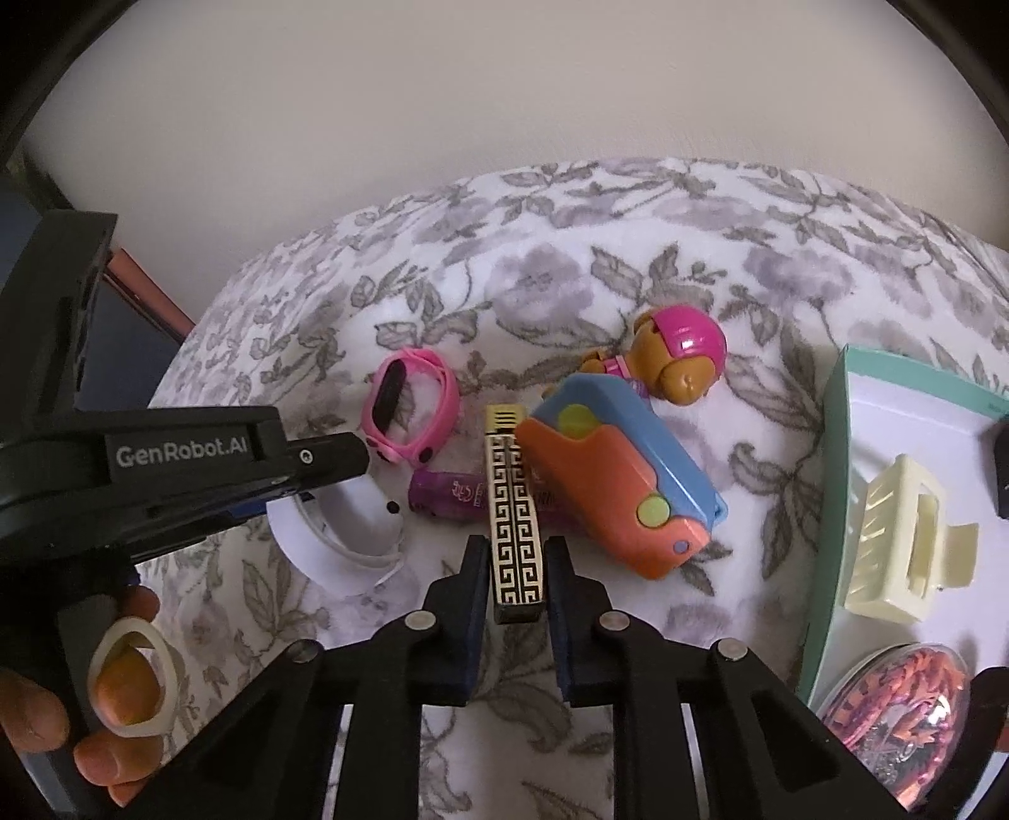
Pushing the pink wristband to the gold-and-black patterned bar moves it, in depth from the camera, closer
Compared with the pink helmet, the pink wristband sits to the left in the photo.
toward the pink wristband, the camera-relative depth direction for the pink helmet: farther
With the gold-and-black patterned bar as the reference, the pink helmet lies to the right in the picture.
